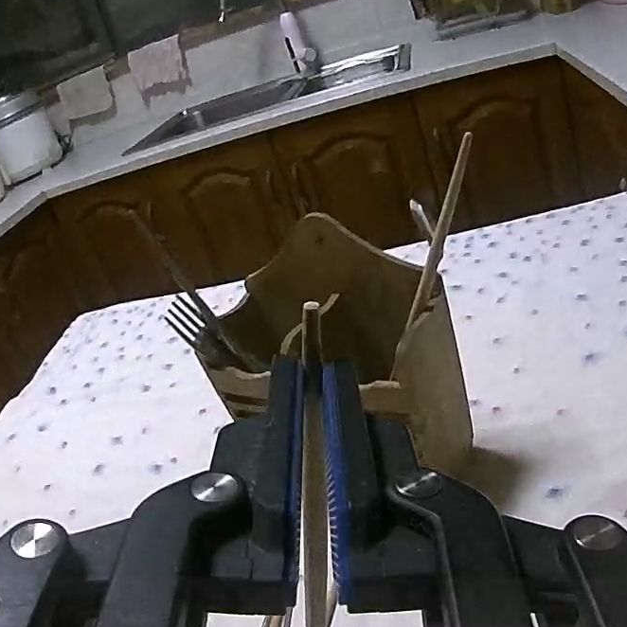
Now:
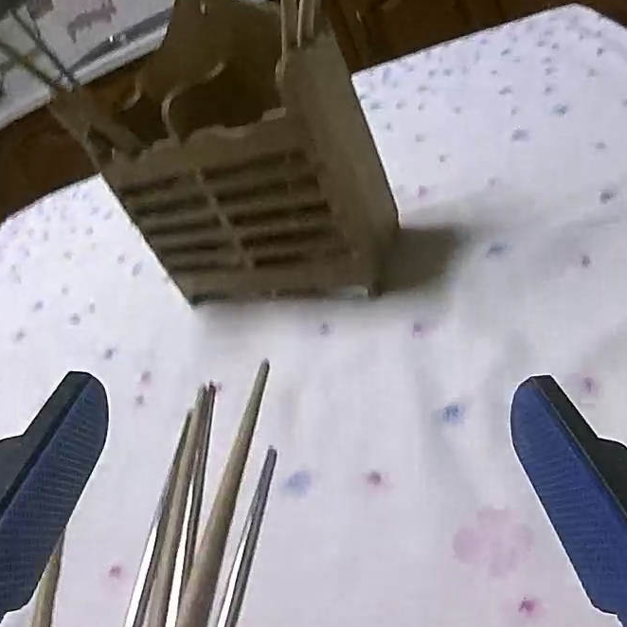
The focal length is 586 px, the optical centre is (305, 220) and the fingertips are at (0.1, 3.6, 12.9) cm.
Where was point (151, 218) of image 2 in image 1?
[248, 419]
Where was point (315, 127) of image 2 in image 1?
[421, 394]
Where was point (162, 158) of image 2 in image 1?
[273, 382]
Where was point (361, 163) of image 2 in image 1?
[450, 402]
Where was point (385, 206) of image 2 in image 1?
[464, 432]
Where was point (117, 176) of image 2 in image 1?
[225, 383]
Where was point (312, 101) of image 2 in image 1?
[421, 371]
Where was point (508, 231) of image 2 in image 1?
[568, 472]
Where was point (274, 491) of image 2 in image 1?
out of view
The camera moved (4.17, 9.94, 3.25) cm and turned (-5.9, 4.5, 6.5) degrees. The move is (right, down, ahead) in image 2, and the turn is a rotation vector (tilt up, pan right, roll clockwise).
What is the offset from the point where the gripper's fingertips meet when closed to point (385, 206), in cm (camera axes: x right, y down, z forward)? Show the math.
Match in image 1: (464, 432)
Lens distortion: too large to triangulate
Depth by eye ≈ 34.0 cm
Right of the camera = (x - centre x) * depth / focal length = (385 - 305) * 34.0 / 586 = 4.6 cm
Down from the camera = (y - centre y) * depth / focal length = (206 - 220) * 34.0 / 586 = -0.8 cm
From the fingertips = (right, down, depth) - fingertips = (4.6, -0.8, 34.0) - (0.1, 3.6, 12.9) = (4.5, -4.4, 21.1) cm
Would the fingertips close on that exact spot? no
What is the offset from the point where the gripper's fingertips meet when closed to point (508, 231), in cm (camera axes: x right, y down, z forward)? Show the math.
Match in image 1: (568, 472)
Lens distortion: too large to triangulate
Depth by eye ≈ 31.5 cm
Right of the camera ≈ 11.4 cm
Down from the camera ≈ 0.6 cm
From the fingertips = (right, down, depth) - fingertips = (11.4, 0.6, 31.5) - (0.1, 3.6, 12.9) = (11.3, -3.0, 18.6) cm
Would the fingertips close on that exact spot? no
